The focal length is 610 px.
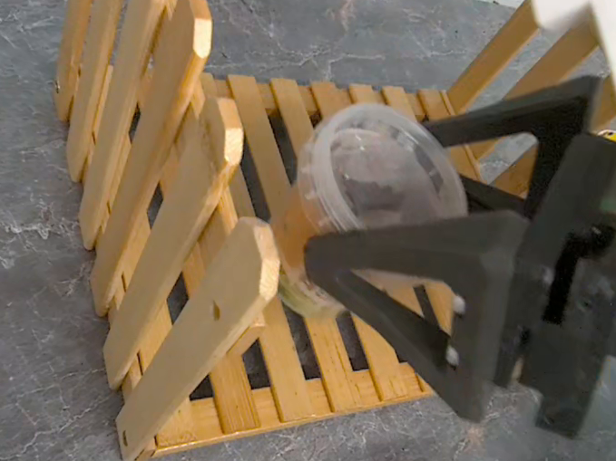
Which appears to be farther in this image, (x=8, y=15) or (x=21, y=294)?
(x=8, y=15)

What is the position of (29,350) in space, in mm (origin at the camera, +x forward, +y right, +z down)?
(269, -132, 53)

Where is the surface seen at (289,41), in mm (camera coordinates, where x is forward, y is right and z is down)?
(479, -17, -128)

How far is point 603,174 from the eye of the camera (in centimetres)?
19.8

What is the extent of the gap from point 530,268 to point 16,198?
0.251 meters

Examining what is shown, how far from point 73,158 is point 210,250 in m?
0.172

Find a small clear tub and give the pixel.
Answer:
(379,177)

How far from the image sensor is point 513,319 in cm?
18.0

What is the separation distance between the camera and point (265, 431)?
0.947 ft

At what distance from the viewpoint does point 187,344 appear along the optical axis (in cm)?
18.6

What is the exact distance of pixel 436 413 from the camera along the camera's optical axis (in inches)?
14.24

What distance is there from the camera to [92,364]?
0.279 m

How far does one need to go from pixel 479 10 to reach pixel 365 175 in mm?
449

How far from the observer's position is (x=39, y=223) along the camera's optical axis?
1.002ft

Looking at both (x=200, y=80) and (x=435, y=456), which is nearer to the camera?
(x=200, y=80)

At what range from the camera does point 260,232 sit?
146mm

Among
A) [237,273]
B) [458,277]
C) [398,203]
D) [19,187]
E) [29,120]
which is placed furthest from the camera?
[29,120]

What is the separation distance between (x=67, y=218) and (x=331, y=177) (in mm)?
162
